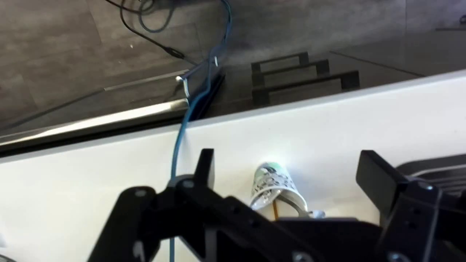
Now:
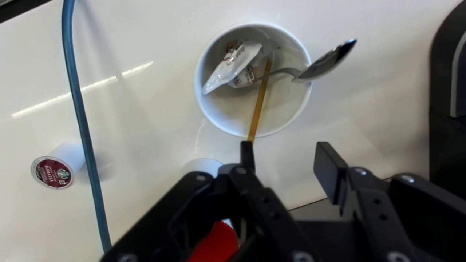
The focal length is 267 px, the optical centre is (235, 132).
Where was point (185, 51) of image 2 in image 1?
[237, 166]
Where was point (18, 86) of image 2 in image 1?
[130, 171]
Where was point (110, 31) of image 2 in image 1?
[195, 151]
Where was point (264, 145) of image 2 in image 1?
hidden
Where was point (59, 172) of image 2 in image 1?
hidden
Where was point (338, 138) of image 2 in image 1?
hidden
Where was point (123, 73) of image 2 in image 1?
hidden
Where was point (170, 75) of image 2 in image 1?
[224, 177]
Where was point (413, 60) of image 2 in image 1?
hidden
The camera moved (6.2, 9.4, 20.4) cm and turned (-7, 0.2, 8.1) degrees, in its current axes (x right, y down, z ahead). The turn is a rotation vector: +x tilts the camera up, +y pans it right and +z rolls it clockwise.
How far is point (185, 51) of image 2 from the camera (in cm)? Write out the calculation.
In image 1: (237, 166)
Lens distortion: small
Corrected for the turn = (237, 166) rotated by (7, -0.2, -8.1) degrees = (238, 133)
Shift in y = 133 - 51 = 82 px
Pixels from centre = 133 - 132 = 1 px
Depth = (focal length * move down - pixels from centre * move ahead) / shift = (267 * 9.4 - 1 * 20.4) / 82 = (2509.8 - 20.4) / 82 = 2489.4 / 82 = 30.4 cm
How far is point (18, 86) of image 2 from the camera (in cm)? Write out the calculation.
In image 1: (130, 171)
Lens distortion: small
Corrected for the turn = (130, 171) rotated by (7, -0.2, -8.1) degrees = (135, 152)
Shift in x = 135 - 18 = 117 px
Pixels from centre = 135 - 235 = -100 px
Depth = (focal length * move right - pixels from centre * move ahead) / shift = (267 * 6.2 - (-100) * 20.4) / 117 = (1655.4 - (-2040)) / 117 = 3695.4 / 117 = 31.6 cm
